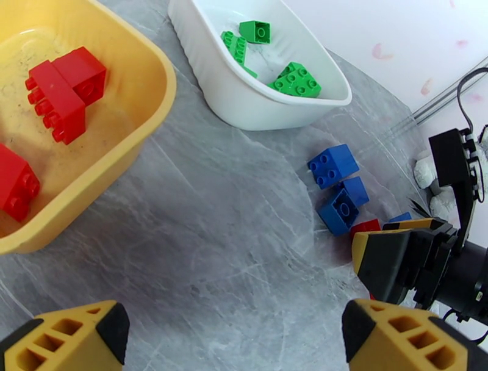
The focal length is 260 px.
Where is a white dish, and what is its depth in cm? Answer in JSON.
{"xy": [240, 98], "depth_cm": 18.7}
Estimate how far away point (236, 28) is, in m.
0.302
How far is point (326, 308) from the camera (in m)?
0.202
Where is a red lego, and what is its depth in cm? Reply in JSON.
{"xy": [78, 67], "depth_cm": 14.0}
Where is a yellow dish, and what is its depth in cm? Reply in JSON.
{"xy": [63, 24], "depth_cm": 15.4}
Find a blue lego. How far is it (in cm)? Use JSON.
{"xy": [334, 164], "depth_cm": 23.1}
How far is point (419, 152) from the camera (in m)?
0.488
